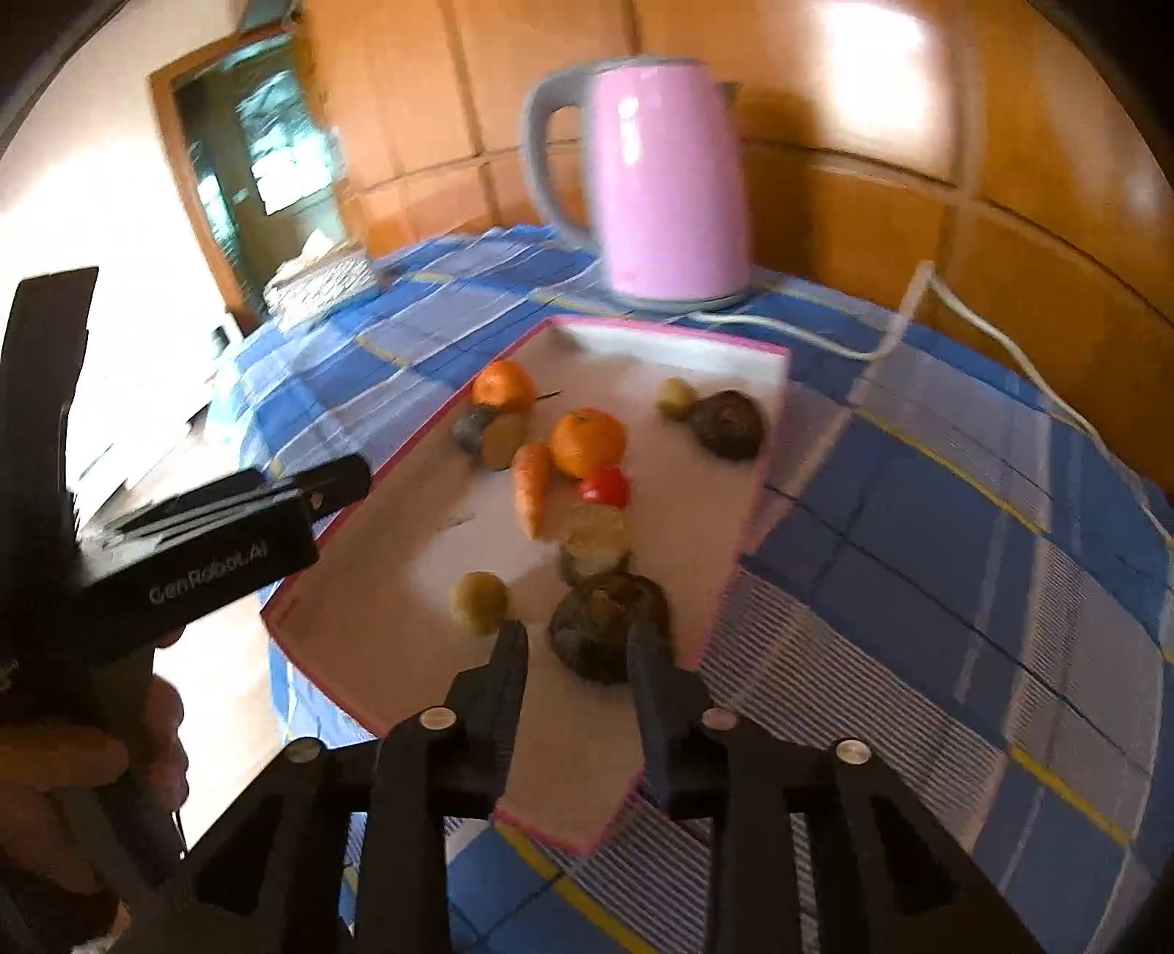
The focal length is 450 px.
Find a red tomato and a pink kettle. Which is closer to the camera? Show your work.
Red tomato: at (605, 485), depth ≈ 21.4 cm
Pink kettle: at (662, 170), depth ≈ 28.4 cm
Compare the depths: 21.4 < 28.4
Closer: red tomato
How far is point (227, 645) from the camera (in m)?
0.88
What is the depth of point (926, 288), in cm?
32.0
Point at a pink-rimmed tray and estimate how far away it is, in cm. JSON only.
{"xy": [365, 624], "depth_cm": 20.6}
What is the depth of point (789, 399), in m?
0.28
